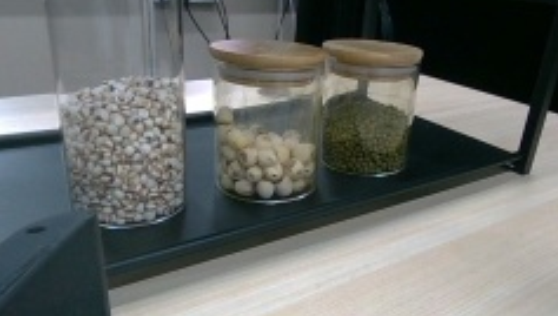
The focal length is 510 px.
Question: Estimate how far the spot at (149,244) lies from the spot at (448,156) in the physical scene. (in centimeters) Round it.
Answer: 27 cm

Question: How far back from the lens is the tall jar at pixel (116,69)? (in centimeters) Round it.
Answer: 25 cm

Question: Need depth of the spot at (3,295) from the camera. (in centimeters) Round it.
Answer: 7 cm

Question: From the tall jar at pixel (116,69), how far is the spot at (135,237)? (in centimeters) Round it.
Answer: 9 cm

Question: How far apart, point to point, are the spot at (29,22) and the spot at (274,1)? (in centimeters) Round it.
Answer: 103 cm

